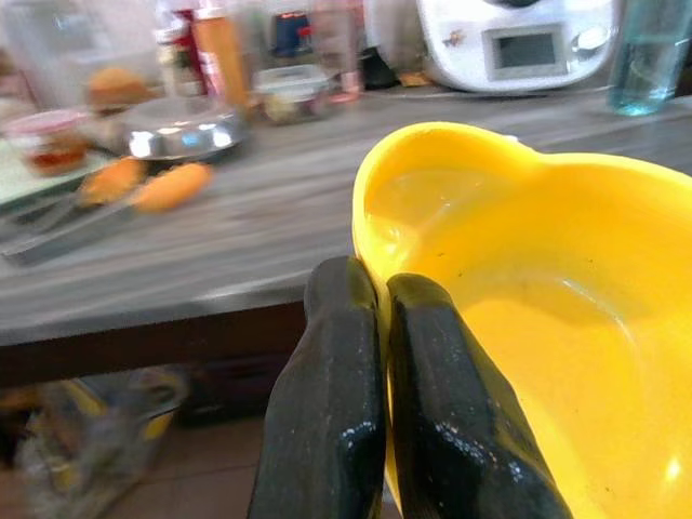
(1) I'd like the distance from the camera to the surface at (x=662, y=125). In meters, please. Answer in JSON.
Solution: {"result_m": 0.519}
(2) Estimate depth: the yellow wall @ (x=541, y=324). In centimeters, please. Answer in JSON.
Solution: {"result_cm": 14.3}
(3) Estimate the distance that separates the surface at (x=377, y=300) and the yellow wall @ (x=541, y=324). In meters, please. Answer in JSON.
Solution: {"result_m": 0.079}
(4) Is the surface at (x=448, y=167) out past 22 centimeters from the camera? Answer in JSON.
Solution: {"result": false}
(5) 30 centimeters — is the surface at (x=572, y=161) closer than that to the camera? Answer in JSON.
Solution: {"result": true}
